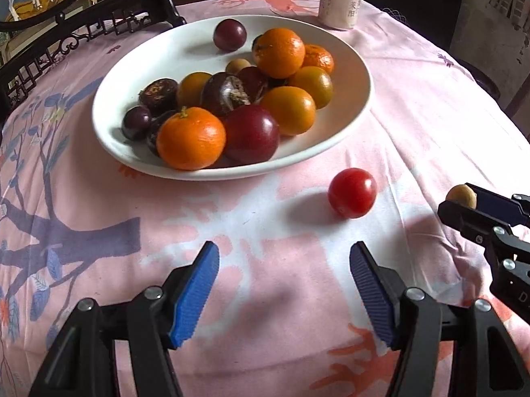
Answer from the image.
If the red cherry tomato @ (354, 189) tows the orange @ (192, 138) behind it, which way is the pair heading in the image, left or right?
right
To push the red cherry tomato @ (354, 189) toward the orange @ (192, 138), should I put my hand on the right or left side of the red cherry tomato @ (354, 189), as seen from the camera?
right
